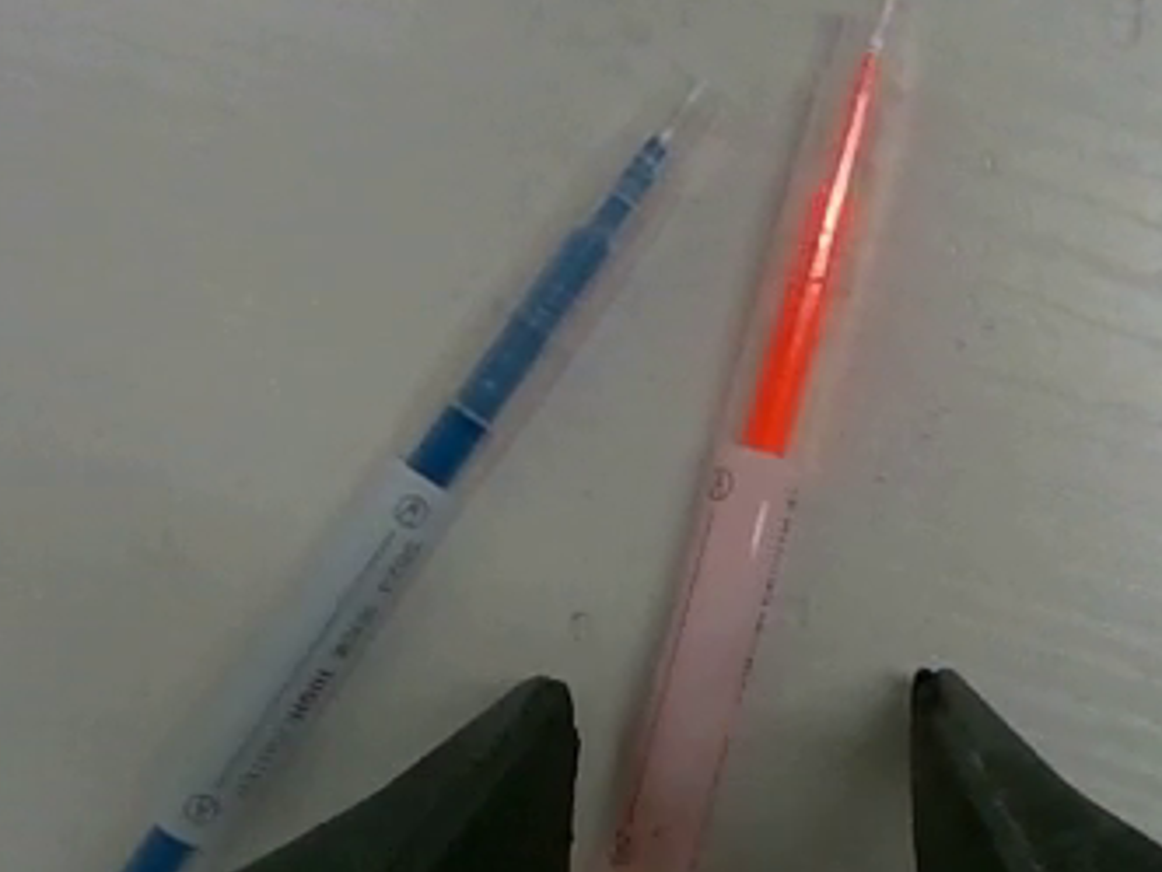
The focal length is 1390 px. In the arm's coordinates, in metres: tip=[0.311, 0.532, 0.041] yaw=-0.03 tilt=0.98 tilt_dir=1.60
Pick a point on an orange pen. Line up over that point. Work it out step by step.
Orange pen: pixel (750, 495)
Spot straight below the gripper: (746, 702)
Error right in the picture ≈ 0.001 m
Error up in the picture ≈ 0.022 m
Picture right, in the arm's axes = (cos(yaw), sin(yaw)) = (cos(-0.03), sin(-0.03)) = (1.000, -0.030)
Picture up, in the arm's axes = (-sin(yaw), cos(yaw)) = (0.030, 1.000)
Move = error right * picture right + error up * picture up = 0.001 * (1.000, -0.030) + 0.022 * (0.030, 1.000) = (0.002, 0.022) m
New position = tip + move = (0.311, 0.532) + (0.002, 0.022) = (0.313, 0.554) m
Length of the move = sqrt(0.002^2 + 0.022^2) = 0.022 m
Lined up to begin with (within 0.02 m)? 0.022 >= 0.02, so no
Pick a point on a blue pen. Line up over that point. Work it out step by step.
Blue pen: pixel (299, 670)
Spot straight below the gripper: (746, 702)
Error right in the picture ≈ -0.051 m
Error up in the picture ≈ 0.003 m
Picture right, in the arm's axes = (cos(yaw), sin(yaw)) = (cos(-0.03), sin(-0.03)) = (1.000, -0.030)
Picture up, in the arm's axes = (-sin(yaw), cos(yaw)) = (0.030, 1.000)
Move = error right * picture right + error up * picture up = -0.051 * (1.000, -0.030) + 0.003 * (0.030, 1.000) = (-0.051, 0.005) m
New position = tip + move = (0.311, 0.532) + (-0.051, 0.005) = (0.260, 0.537) m
Length of the move = sqrt((-0.051)^2 + 0.005^2) = 0.051 m
Lined up to begin with (within 0.02 m)? 0.051 >= 0.02, so no
